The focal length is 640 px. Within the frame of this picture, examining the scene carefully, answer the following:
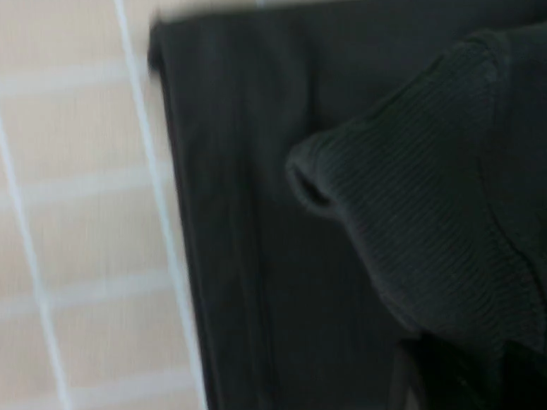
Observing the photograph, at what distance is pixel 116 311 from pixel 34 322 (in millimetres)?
28

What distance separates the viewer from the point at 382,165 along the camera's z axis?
12.1cm

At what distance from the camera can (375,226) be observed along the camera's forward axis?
118 millimetres

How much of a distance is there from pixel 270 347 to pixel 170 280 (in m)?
0.041

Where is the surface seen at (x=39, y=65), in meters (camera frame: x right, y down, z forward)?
(-0.076, -0.045, 0.203)

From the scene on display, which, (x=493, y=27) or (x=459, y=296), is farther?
(x=493, y=27)

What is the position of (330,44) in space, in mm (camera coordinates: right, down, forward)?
(18, -52, 211)

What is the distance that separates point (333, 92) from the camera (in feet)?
0.692

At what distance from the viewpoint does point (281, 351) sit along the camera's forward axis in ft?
0.712

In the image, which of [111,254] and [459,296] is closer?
[459,296]

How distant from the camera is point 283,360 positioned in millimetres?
217

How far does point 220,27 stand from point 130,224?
2.79 inches

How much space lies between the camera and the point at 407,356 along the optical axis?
112 millimetres

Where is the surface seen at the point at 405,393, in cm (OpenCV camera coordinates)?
(2.2, 3.2, 11.0)

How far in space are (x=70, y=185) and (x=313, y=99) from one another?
84 mm

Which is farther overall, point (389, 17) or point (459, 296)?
point (389, 17)

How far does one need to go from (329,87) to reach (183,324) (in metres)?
0.093

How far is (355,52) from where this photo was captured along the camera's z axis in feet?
0.697

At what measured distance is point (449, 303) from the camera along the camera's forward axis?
11.5 cm

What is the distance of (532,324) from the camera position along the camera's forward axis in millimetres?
125

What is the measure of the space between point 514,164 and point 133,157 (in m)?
0.124
